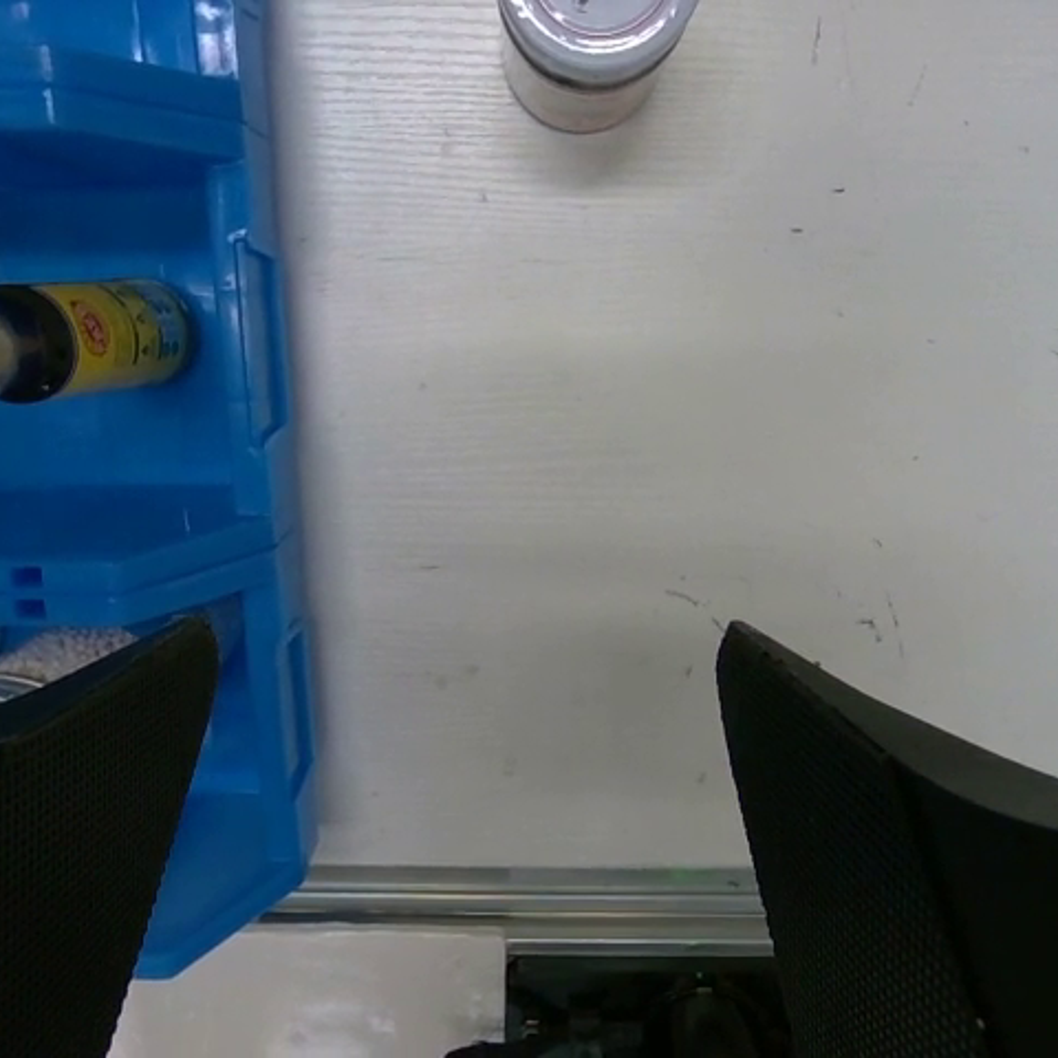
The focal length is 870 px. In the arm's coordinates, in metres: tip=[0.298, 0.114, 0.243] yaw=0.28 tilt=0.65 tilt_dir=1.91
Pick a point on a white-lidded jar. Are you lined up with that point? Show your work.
White-lidded jar: at (598, 45)
Where the gripper would land, going straight down: (512, 452)
Gap right in the picture ~ 0.028 m
Gap up in the picture ~ 0.133 m
Picture right, in the arm's axes = (cos(yaw), sin(yaw)) = (cos(0.28), sin(0.28)) = (0.961, 0.276)
Picture up, in the arm's axes = (-sin(yaw), cos(yaw)) = (-0.276, 0.961)
Move = gap right * picture right + gap up * picture up = 0.028 * (0.961, 0.276) + 0.133 * (-0.276, 0.961) = (-0.010, 0.136) m
Goal = tip + move = (0.298, 0.114) + (-0.010, 0.136) = (0.288, 0.250) m
Length of the move = sqrt((-0.010)**2 + 0.136**2) = 0.136 m
Lined up (within 0.02 m)? 0.136 >= 0.02, so no
